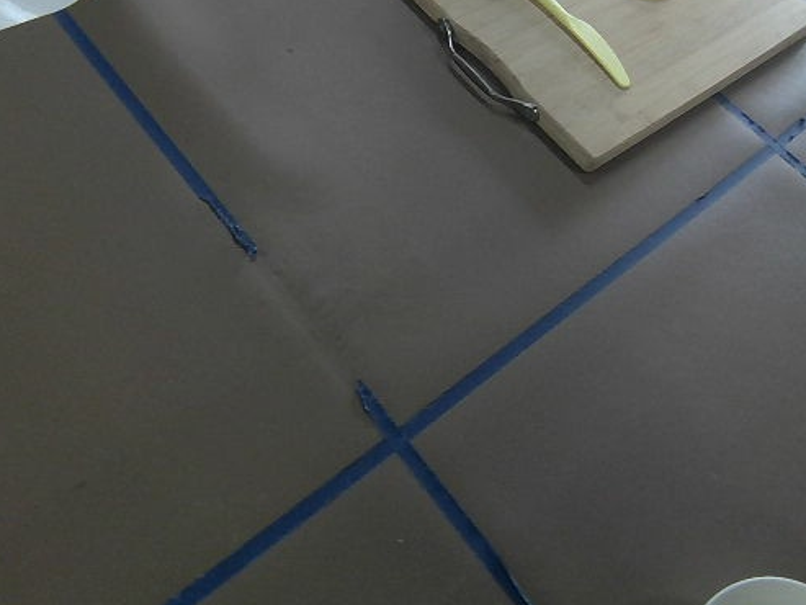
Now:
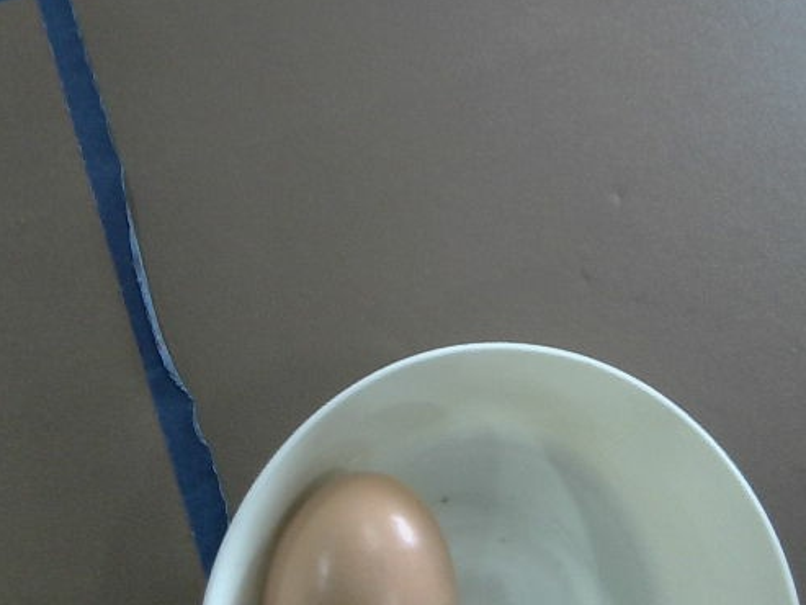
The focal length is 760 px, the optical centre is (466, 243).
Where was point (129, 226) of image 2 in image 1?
[507, 572]
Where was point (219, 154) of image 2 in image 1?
[528, 515]
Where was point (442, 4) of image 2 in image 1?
[591, 391]
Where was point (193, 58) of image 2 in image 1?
[491, 463]
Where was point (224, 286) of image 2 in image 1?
[564, 589]
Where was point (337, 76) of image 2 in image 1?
[562, 450]
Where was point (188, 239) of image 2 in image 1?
[536, 569]
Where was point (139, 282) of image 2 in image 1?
[526, 601]
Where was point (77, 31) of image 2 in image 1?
[428, 467]
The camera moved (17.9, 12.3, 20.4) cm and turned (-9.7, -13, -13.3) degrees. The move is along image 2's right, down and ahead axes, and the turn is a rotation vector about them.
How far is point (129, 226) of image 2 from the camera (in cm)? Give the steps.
Same point in image 1: (507, 572)
Lens distortion: small
Without the rotation = (507, 572) rotated by (9.7, 13, 13.3) degrees = (615, 456)
Disparity in x = 615 - 129 = 486 px
Pixels from centre = 615 - 466 = 149 px
Depth = (focal length * move right - pixels from centre * move ahead) / disparity = (760 * 17.9 - 149 * 20.4) / 486 = (13604 - 3039.6) / 486 = 10564.4 / 486 = 21.7 cm
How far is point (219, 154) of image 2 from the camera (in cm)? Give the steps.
Same point in image 1: (528, 515)
Lens distortion: small
Without the rotation = (528, 515) rotated by (9.7, 13, 13.3) degrees = (649, 411)
Disparity in x = 649 - 219 = 430 px
Pixels from centre = 649 - 466 = 183 px
Depth = (focal length * move right - pixels from centre * move ahead) / disparity = (760 * 17.9 - 183 * 20.4) / 430 = (13604 - 3733.2) / 430 = 9870.8 / 430 = 23.0 cm
